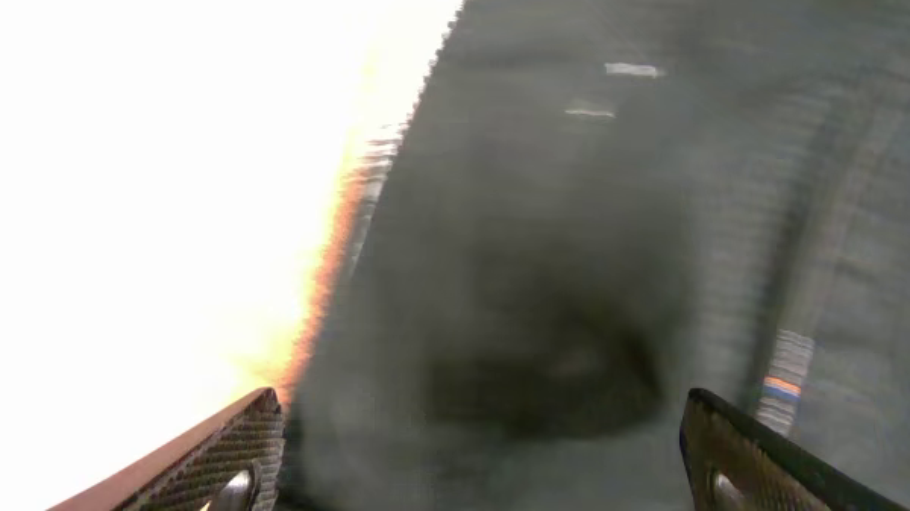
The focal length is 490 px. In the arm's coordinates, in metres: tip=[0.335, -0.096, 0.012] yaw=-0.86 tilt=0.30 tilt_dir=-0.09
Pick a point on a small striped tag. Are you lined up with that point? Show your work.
Small striped tag: at (781, 390)
Where the gripper would land: (459, 352)
Offset right in the picture: about 0.098 m
Offset up in the picture: about -0.022 m
Picture right, in the arm's axes = (cos(yaw), sin(yaw)) = (cos(-0.86), sin(-0.86)) = (0.652, -0.758)
Picture up, in the arm's axes = (-sin(yaw), cos(yaw)) = (0.758, 0.652)
Move = offset right * picture right + offset up * picture up = 0.098 * (0.652, -0.758) + (-0.022) * (0.758, 0.652) = (0.047, -0.089) m
New position = tip + move = (0.335, -0.096) + (0.047, -0.089) = (0.382, -0.185) m
Length of the move = sqrt(0.047^2 + (-0.089)^2) = 0.101 m
Lined up (within 0.02 m)? 0.101 >= 0.02, so no
